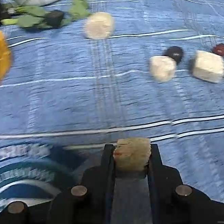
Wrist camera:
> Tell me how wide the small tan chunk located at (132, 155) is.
19 millimetres
